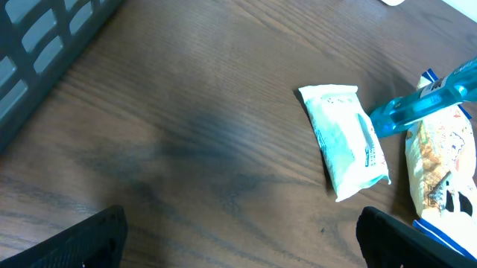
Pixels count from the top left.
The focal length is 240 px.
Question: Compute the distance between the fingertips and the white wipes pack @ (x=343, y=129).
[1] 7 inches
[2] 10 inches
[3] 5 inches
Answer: 1

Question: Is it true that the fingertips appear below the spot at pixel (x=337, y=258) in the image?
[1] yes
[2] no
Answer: 2

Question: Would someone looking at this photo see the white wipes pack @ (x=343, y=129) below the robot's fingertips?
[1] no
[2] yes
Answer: 1

